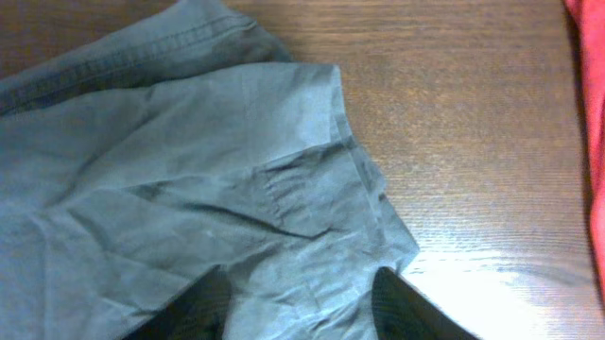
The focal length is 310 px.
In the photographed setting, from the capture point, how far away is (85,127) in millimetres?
195

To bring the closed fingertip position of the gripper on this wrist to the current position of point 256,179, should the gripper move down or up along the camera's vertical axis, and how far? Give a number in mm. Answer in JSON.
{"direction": "up", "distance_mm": 28}

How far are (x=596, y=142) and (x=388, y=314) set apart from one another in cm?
23.0

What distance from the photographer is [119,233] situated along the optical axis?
206mm

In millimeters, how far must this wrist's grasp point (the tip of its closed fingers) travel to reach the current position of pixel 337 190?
115

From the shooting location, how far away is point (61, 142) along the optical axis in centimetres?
19.7

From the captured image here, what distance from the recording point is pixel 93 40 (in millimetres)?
211

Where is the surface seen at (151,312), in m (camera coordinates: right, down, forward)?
(-0.105, 0.101, 0.215)

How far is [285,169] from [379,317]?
0.420ft

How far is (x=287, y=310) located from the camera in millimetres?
212

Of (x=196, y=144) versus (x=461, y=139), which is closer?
(x=196, y=144)

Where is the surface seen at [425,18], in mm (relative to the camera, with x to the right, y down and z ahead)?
(88, -105, 212)

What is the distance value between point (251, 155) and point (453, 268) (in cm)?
16.7

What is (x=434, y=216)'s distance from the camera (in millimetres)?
221

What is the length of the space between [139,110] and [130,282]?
0.118 meters

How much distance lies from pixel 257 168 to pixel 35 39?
0.180m

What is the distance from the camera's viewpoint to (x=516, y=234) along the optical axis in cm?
22.2

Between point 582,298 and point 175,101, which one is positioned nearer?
point 175,101

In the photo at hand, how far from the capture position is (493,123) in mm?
217

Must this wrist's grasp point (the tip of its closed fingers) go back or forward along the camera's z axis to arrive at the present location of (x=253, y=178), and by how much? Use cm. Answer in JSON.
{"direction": "forward", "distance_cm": 10.7}

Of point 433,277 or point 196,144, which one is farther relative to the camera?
point 433,277

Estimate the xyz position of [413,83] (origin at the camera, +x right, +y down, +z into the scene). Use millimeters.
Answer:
(80, -60, 215)

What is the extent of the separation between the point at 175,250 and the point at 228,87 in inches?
4.53

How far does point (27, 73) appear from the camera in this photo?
20.9 centimetres

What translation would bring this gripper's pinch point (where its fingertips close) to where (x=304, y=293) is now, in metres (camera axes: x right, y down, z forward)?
(0.004, 0.050, 0.116)
